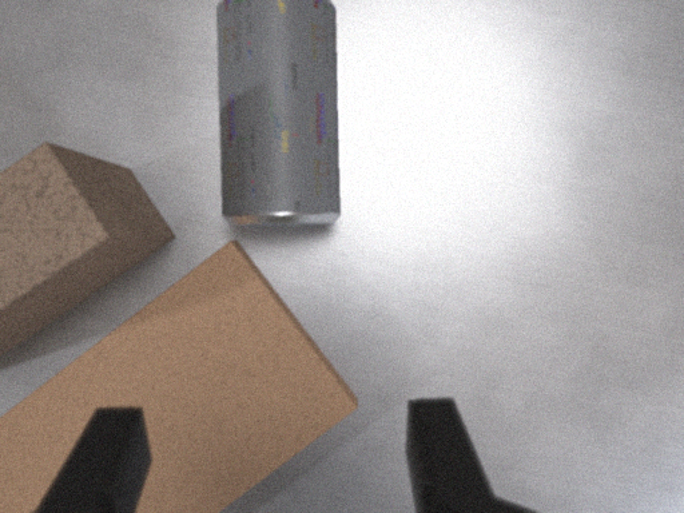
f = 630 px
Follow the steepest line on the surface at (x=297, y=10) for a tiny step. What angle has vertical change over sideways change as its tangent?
~25 deg
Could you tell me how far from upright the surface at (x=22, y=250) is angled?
~90 deg
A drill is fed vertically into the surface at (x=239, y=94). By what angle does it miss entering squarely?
~31 deg
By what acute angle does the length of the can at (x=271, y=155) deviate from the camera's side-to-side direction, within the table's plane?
~89 deg
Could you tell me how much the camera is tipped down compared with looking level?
~88 deg
